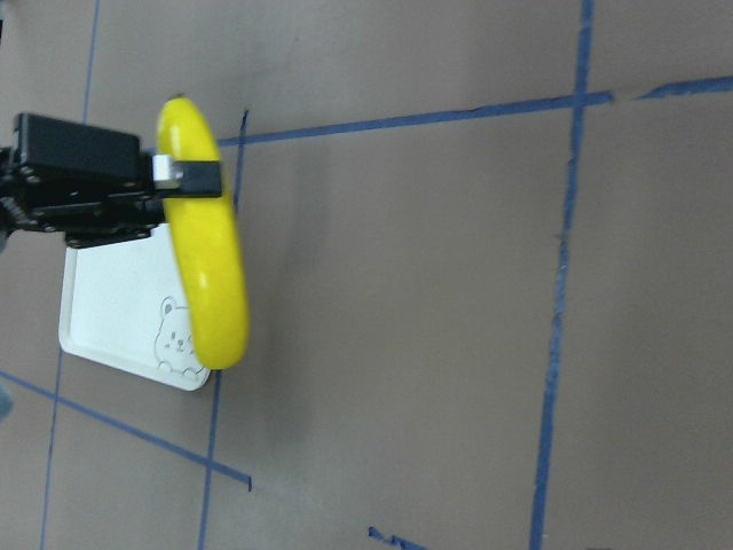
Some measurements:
- range to the spot at pixel (554, 24): 17.3 inches
- line length the spot at pixel (150, 332) to the spot at pixel (307, 96): 15.5 inches
- the spot at pixel (451, 31)/the spot at pixel (297, 321) farther from lens: The spot at pixel (297, 321)
